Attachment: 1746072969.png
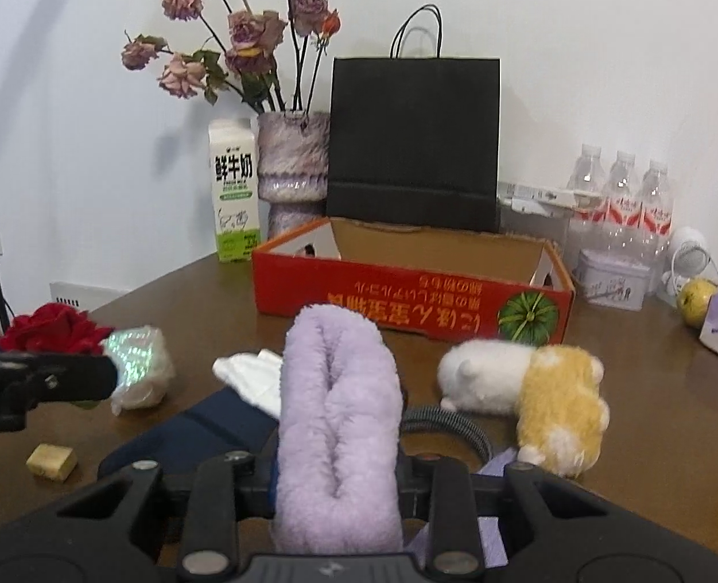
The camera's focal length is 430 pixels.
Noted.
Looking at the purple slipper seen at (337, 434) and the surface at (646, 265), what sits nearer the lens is the purple slipper seen at (337, 434).
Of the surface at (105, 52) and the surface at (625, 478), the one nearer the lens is the surface at (625, 478).
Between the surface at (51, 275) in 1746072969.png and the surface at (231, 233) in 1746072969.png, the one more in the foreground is the surface at (231, 233) in 1746072969.png.
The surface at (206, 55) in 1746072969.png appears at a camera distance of 59 cm.
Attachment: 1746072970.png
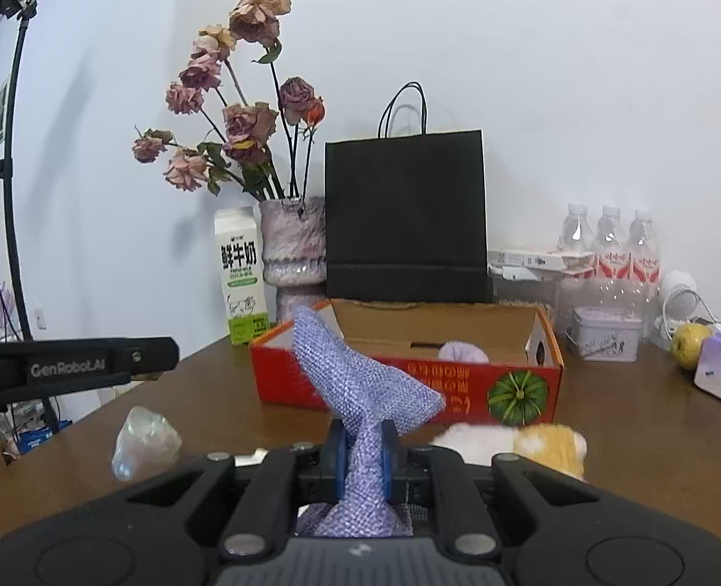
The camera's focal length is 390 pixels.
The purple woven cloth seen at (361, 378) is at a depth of 14 cm.
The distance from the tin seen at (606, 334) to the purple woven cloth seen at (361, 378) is 48 cm.
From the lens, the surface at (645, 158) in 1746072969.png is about 57 cm away.
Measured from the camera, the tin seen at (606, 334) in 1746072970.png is 48 cm away.
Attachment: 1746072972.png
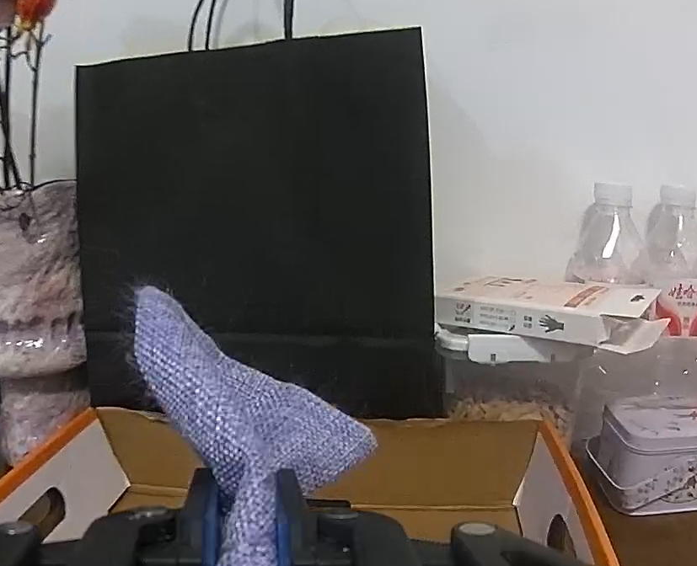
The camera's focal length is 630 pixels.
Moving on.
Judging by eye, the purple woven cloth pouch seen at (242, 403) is 14 cm from the camera.
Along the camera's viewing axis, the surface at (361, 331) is 41 cm out.
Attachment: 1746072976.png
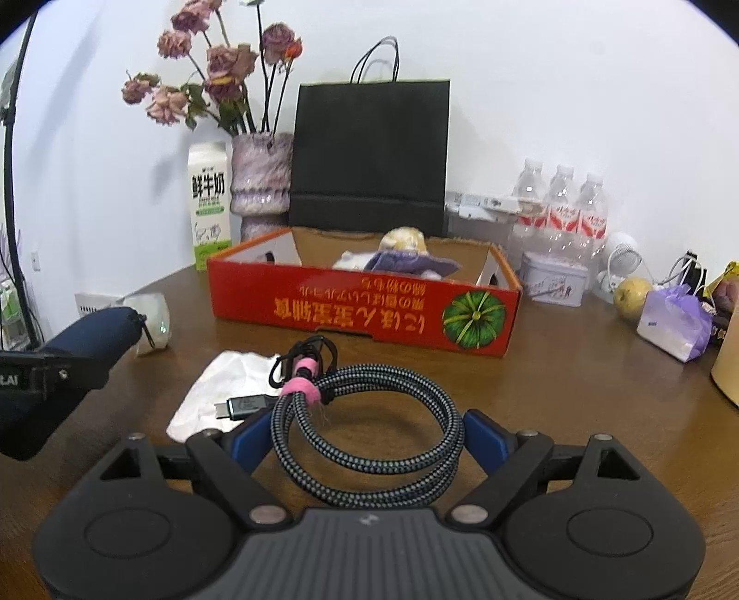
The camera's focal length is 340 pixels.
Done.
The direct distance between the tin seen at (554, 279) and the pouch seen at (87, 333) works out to 55 cm.
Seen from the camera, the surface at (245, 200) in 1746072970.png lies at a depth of 78 cm.
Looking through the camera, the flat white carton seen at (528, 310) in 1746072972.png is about 39 cm away.
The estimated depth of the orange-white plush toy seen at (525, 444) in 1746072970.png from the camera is 23 cm.
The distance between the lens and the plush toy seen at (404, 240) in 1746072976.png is 37 cm.
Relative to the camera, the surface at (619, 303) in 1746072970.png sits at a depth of 54 cm.
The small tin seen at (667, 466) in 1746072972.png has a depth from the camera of 39 cm.
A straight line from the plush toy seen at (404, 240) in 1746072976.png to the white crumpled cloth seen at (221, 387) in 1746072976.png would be 25 cm long.
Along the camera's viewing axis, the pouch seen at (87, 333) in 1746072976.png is 14 cm out.
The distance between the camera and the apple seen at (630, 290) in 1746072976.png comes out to 41 cm.
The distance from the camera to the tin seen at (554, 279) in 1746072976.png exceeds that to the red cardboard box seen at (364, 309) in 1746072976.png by 14 cm.
